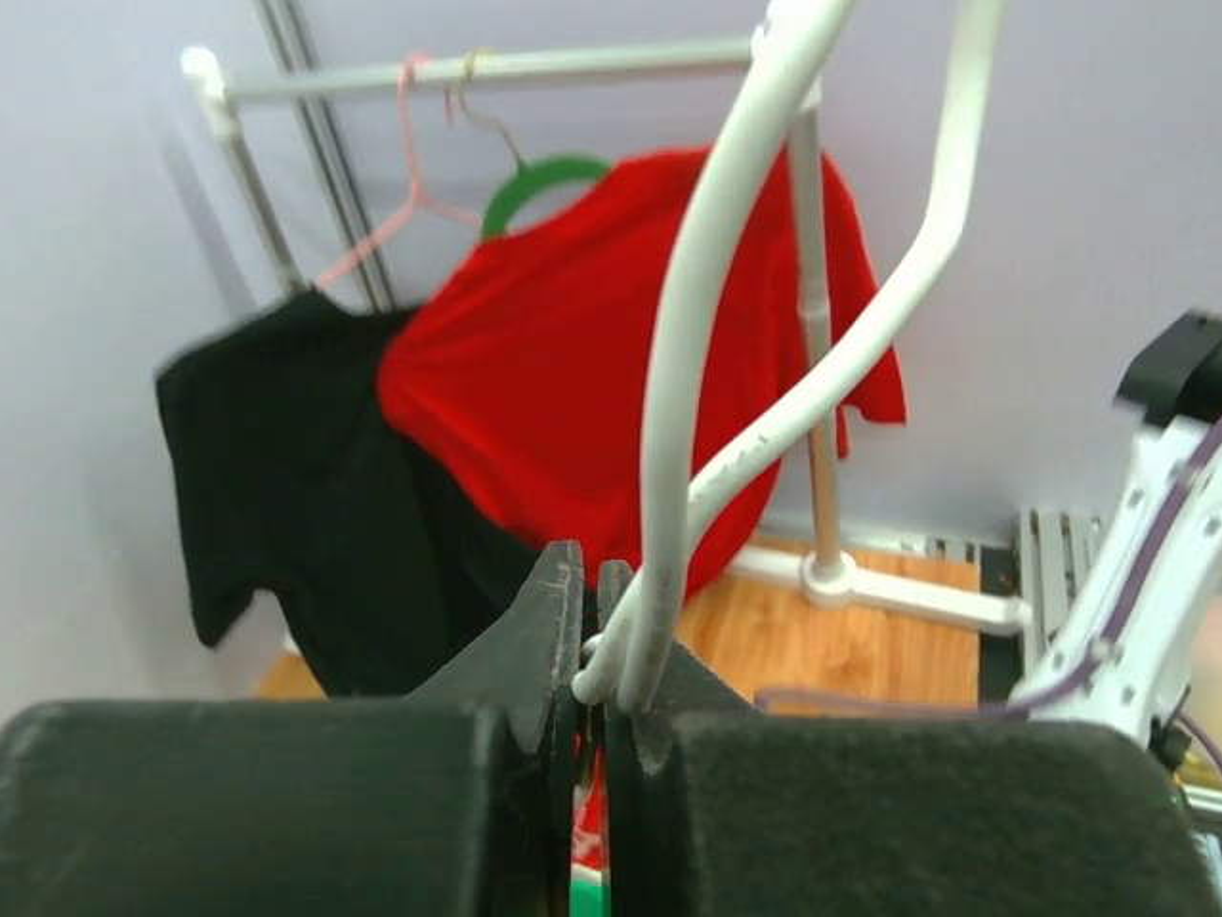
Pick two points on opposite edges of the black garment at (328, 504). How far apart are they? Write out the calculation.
True size ≈ 22.0 cm
Edge pixels: (188, 580), (425, 452)
Size in pixels = √((425 − 188)² + (580 − 452)²) = 269 px
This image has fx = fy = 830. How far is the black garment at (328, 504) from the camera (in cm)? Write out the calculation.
Depth = focal length × true size / size in pixels = 830 × 22.0 / 269 = 67.9 cm
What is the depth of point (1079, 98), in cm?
62.1
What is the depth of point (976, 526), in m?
0.924
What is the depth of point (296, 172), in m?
0.854
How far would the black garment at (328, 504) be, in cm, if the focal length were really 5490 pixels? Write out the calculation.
Depth = focal length × true size / size in pixels = 5490 × 22.0 / 269 = 449.0 cm
